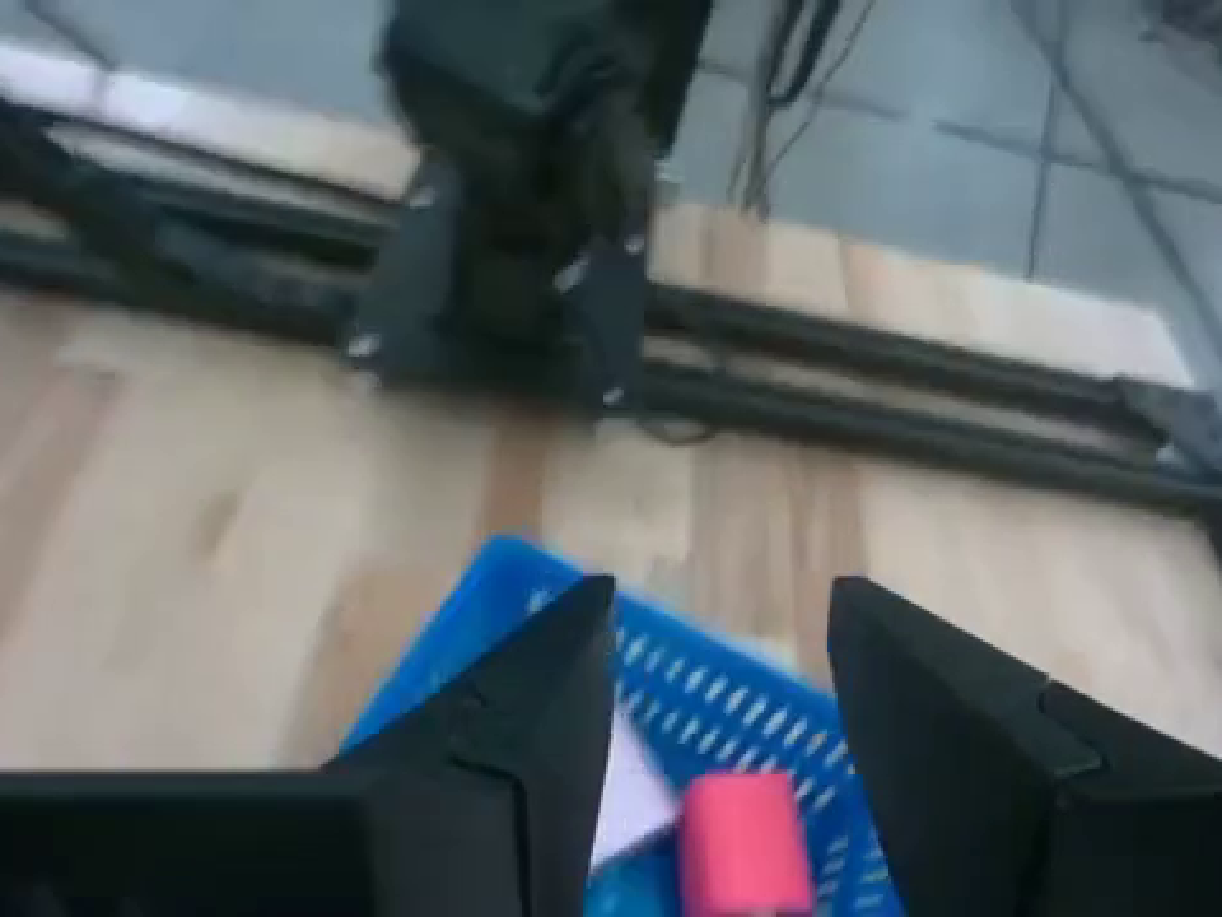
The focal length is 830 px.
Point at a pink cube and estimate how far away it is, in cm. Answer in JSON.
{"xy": [739, 841], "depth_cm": 23.0}
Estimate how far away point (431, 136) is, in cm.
27.3
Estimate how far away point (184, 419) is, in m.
0.319
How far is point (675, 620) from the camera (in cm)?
24.4
